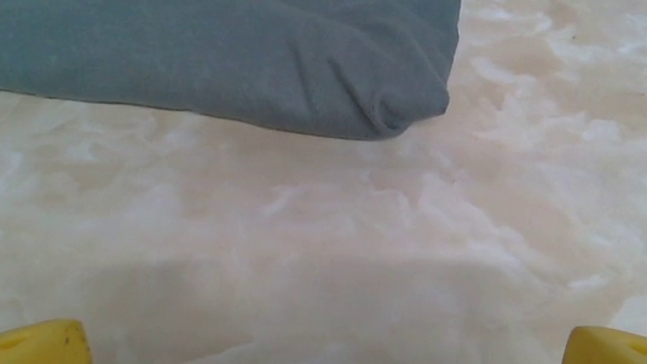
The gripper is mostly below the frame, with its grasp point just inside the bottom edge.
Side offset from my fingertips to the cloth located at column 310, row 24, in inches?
0.3 in left
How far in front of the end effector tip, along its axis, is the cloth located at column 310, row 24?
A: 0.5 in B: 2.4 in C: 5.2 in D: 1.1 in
C
